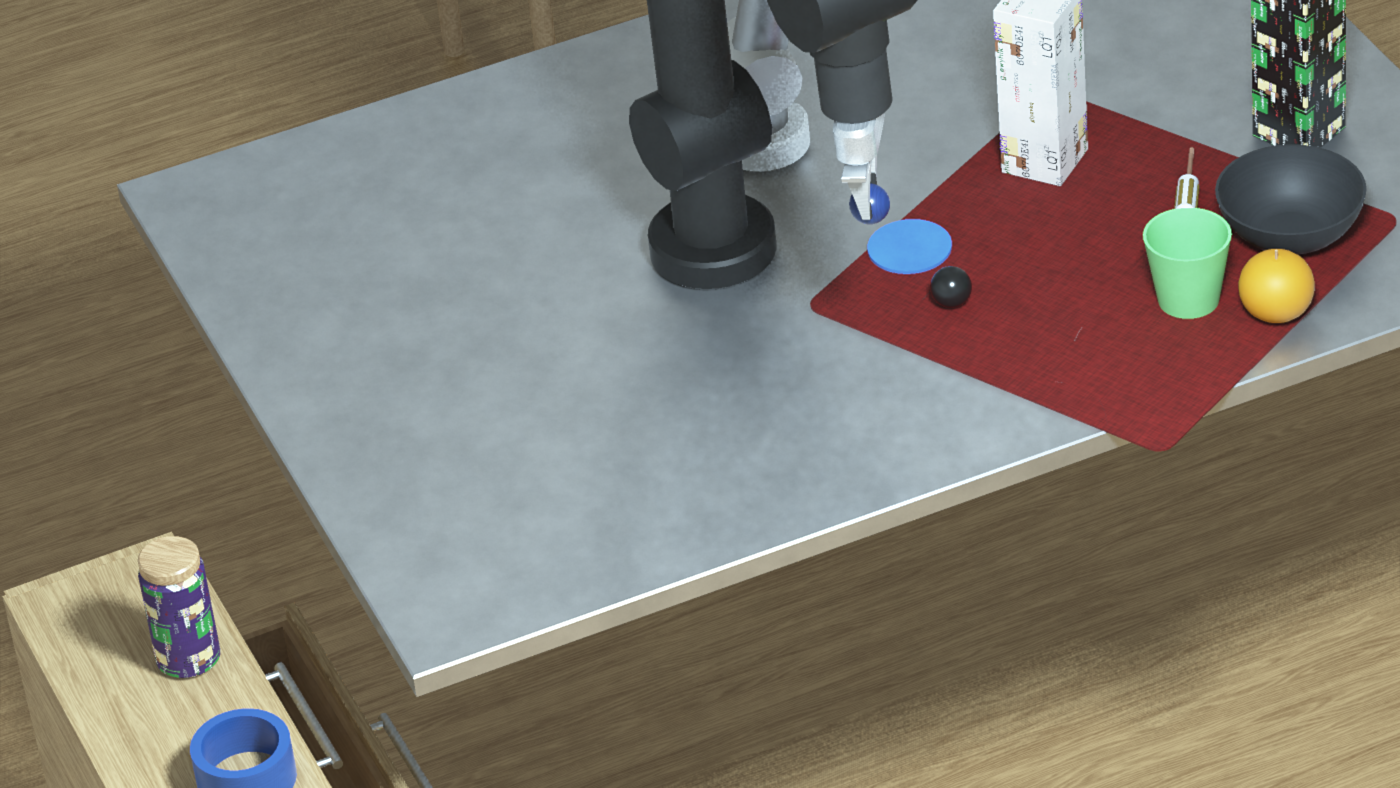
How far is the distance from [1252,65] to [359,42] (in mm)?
1916

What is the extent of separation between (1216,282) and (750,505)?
540mm

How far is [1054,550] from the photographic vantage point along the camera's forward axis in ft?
18.747

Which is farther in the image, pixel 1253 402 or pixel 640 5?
pixel 640 5

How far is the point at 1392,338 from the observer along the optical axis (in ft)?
15.921

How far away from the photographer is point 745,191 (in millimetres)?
5115

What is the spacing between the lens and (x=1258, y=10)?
5005 millimetres

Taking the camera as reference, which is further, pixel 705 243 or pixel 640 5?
pixel 640 5

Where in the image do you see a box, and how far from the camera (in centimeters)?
[1041,87], 500.0 centimeters

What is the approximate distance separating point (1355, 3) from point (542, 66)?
1615mm

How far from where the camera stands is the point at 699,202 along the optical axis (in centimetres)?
494.8

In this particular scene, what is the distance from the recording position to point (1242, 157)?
16.370 ft

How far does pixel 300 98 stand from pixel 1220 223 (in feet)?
6.610

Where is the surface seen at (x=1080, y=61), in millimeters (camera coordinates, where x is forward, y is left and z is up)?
(5035, -398, 348)

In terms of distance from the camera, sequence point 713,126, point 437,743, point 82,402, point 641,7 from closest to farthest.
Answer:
point 713,126 < point 437,743 < point 82,402 < point 641,7

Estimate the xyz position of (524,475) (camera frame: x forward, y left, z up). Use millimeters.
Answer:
(4782, 174, -81)

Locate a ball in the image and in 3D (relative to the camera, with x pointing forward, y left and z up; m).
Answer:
(951, 287), at (4.899, -0.256, 0.108)

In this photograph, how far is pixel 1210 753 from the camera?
5.425m

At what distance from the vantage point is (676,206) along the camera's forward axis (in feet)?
16.315
